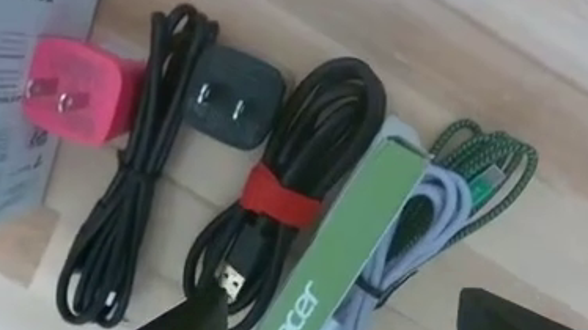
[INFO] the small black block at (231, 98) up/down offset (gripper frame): Up 1.3 in
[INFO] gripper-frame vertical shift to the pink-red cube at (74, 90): Up 1.3 in
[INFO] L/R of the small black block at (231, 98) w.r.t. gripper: Left
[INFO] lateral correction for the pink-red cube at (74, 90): Left 3.6 in
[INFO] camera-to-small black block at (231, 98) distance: 7.2 in
